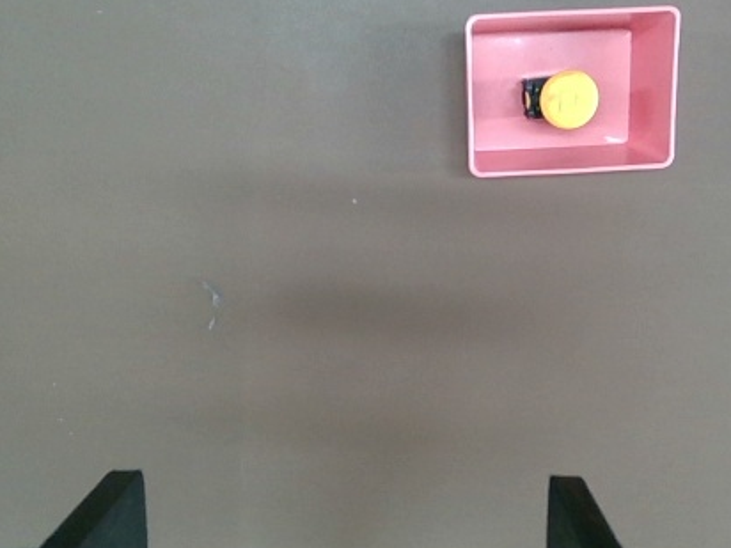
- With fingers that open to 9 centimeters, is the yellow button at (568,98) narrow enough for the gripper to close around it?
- Yes.
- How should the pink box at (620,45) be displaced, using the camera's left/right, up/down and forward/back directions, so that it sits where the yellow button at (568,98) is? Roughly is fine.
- 6 centimeters left, 6 centimeters down and 7 centimeters back.
